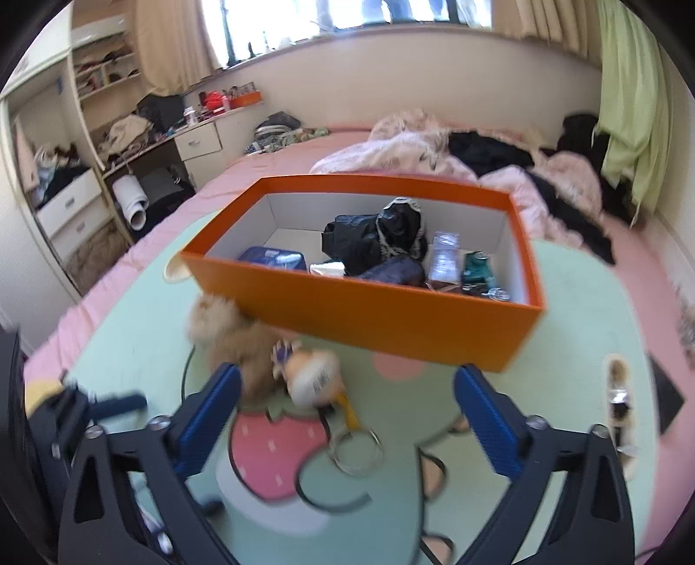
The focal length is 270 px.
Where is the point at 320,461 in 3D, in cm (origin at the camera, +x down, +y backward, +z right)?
(9.7, -13.0, -1.4)

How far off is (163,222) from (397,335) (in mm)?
1061

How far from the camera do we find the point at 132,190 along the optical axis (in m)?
1.14

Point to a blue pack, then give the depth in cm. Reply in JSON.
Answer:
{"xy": [274, 258], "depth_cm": 22.2}

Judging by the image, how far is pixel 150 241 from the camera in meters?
0.75

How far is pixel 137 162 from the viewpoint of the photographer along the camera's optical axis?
1.29m

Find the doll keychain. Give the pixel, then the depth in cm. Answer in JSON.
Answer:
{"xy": [313, 378], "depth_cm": 13.3}

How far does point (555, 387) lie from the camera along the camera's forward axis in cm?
13.2

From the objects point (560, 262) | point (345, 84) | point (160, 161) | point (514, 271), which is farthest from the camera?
point (160, 161)

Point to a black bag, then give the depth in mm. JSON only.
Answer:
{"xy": [374, 239], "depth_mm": 202}

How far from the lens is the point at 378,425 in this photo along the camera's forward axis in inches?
5.58

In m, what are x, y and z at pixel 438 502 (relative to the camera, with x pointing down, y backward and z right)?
(0.113, -0.103, 0.050)

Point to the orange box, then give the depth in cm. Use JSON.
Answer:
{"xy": [369, 313], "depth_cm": 14.1}

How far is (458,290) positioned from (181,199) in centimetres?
168.1

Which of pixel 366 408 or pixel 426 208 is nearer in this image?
pixel 366 408

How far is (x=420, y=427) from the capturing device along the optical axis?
13.7 centimetres

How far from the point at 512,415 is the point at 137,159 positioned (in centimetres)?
217.0

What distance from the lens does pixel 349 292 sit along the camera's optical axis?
132 mm

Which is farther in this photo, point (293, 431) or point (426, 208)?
point (426, 208)

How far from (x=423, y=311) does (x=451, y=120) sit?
4.179ft

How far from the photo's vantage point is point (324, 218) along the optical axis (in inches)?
10.11
